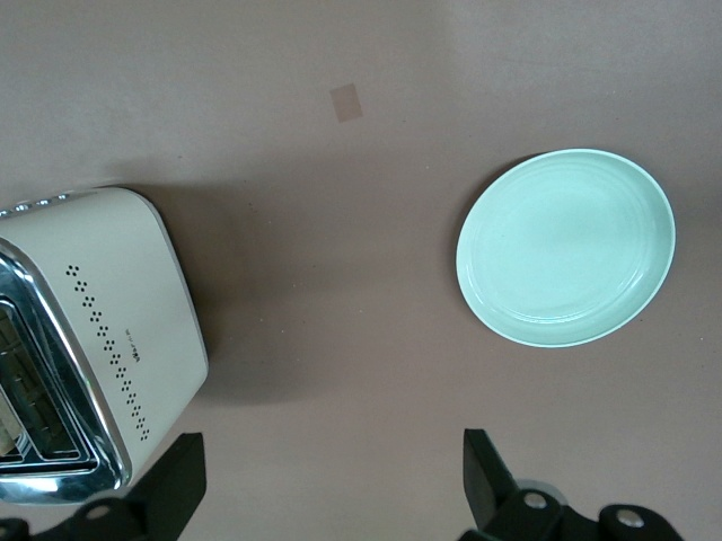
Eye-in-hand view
> To set a cup down as far from the mint-green plate @ (564,248) as possible, which side of the image should it go on, left or right?
left
> On which side of the toaster @ (102,337), right or left as the camera sees it, should a brace go so it doesn't tip when the gripper pushes it sideways?
left
